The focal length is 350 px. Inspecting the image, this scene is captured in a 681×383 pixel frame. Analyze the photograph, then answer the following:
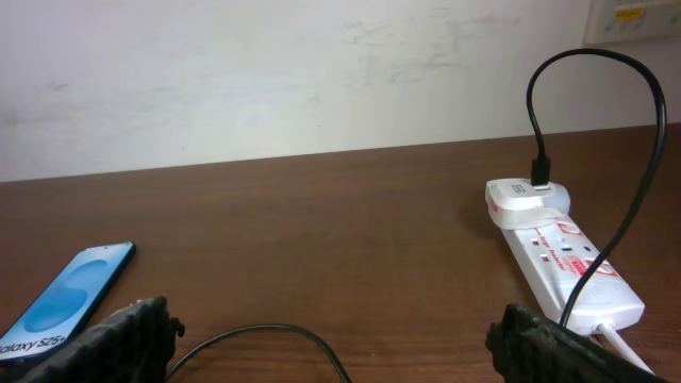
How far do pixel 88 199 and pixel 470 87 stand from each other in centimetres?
67.4

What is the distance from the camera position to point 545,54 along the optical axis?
1.742 ft

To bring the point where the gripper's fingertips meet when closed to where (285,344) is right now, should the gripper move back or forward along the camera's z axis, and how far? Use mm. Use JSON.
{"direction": "forward", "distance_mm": 196}

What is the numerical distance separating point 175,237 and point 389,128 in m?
0.383

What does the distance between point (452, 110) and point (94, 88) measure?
0.624m

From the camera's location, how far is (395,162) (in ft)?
1.857

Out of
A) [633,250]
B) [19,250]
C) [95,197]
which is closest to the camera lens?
[633,250]

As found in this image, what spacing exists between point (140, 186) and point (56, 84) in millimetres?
231

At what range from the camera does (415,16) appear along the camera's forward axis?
1.699 ft

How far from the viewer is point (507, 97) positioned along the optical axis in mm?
567

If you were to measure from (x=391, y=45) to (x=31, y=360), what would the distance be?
1.862 feet

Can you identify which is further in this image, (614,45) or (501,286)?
(614,45)

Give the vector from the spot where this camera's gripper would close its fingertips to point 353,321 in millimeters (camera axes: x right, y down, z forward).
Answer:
(15, 80, 207)

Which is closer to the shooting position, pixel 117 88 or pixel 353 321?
pixel 353 321

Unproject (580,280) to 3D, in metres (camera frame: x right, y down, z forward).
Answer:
(0.184, 0.068, 0.259)

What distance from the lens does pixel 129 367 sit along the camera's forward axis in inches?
3.08

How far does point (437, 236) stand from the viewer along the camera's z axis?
1.272 feet

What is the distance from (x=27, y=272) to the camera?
0.425 meters

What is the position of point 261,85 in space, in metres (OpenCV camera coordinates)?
(-0.129, -0.177, 0.583)

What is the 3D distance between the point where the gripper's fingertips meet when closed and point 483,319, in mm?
238

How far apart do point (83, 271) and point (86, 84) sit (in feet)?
1.226

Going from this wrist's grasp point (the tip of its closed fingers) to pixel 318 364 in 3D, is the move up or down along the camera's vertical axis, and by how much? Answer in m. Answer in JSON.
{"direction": "down", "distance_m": 0.102}

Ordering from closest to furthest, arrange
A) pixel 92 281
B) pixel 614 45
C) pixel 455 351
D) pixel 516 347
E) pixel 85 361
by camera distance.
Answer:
pixel 85 361, pixel 516 347, pixel 455 351, pixel 92 281, pixel 614 45

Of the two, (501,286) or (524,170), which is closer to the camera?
(501,286)

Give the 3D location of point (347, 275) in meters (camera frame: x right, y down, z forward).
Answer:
(0.010, 0.086, 0.353)

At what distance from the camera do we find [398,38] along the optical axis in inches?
21.03

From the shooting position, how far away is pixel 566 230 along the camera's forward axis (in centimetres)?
33.1
